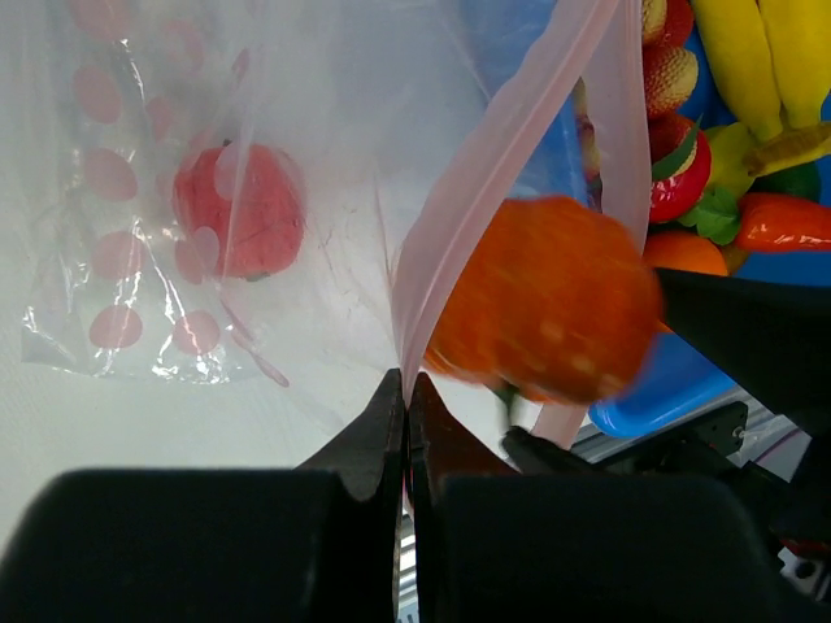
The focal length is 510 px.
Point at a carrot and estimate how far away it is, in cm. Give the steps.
Pixel: (781, 223)
Edges: (782, 252), (786, 195)
Apparent span = √((786 − 782)² + (252 − 195)²) = 57 px
Physical span ≈ 4.1 cm
Distance from the camera = focal length × physical span / apparent span = 510 × 4.1 / 57 = 36.7 cm
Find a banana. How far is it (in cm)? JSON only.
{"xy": [731, 26], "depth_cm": 34.3}
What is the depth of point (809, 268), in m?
0.372
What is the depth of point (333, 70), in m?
0.300
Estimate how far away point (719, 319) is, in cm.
15.7
